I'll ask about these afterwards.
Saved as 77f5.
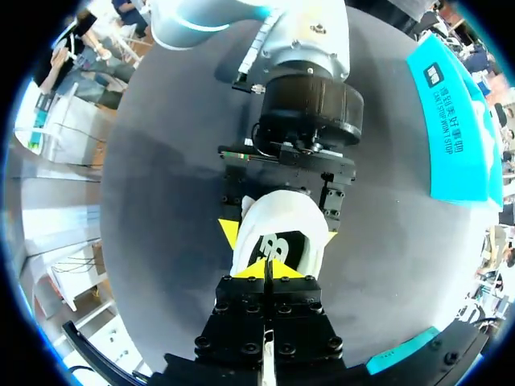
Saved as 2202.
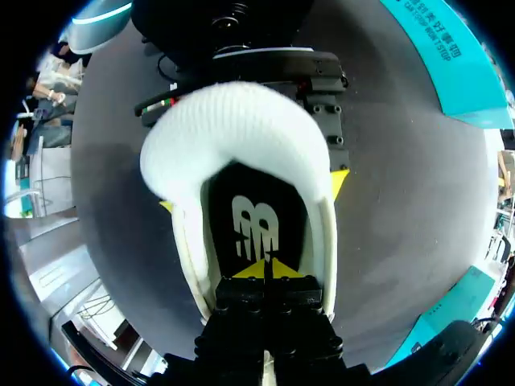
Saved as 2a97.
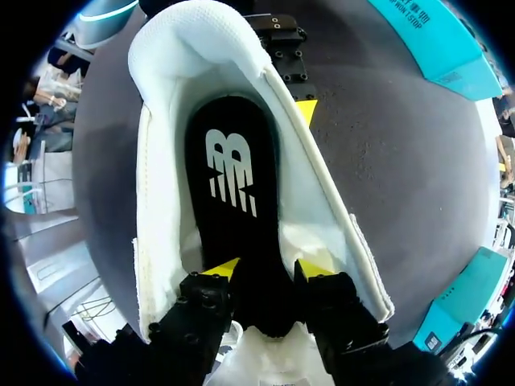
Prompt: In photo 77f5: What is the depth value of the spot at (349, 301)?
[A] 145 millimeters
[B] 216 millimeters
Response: [B]

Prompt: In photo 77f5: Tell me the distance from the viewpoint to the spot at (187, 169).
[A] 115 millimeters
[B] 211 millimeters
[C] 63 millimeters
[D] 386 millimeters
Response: [B]

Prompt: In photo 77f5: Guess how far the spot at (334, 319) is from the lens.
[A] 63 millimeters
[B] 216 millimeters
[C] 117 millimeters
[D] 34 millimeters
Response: [B]

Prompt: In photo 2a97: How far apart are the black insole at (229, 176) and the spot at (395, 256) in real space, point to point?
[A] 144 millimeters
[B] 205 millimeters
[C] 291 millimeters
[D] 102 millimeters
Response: [B]

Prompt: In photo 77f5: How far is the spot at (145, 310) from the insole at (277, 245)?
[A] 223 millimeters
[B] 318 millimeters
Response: [B]

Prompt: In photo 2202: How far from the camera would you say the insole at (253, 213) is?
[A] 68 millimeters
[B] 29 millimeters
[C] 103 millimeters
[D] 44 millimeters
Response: [C]

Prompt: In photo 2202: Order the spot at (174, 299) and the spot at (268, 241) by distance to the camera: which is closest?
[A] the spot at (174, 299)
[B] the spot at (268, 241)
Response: [B]

